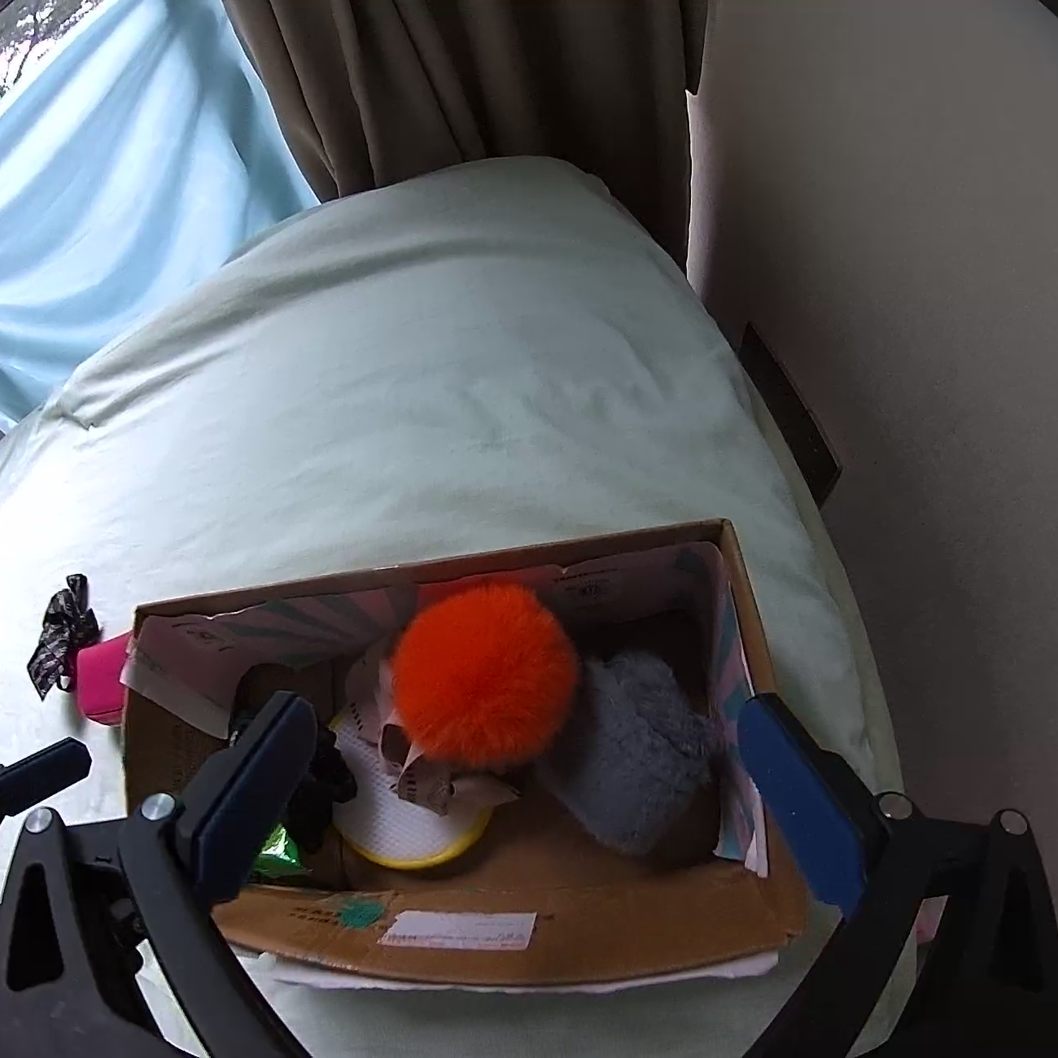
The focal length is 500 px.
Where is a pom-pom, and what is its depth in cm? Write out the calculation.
Pixel: (483, 666)
Endpoints: (449, 595), (518, 763)
Size in pixels = √((518 − 449)² + (763 − 595)²) = 182 px
Physical size ≈ 7.1 cm
Depth = focal length × physical size ÷ size in pixels = 500 × 7.1 ÷ 182 = 19.5 cm
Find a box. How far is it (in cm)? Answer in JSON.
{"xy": [522, 935], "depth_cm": 16.2}
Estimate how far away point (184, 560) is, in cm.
35.7
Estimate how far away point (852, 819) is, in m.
0.064
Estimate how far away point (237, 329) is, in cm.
46.0
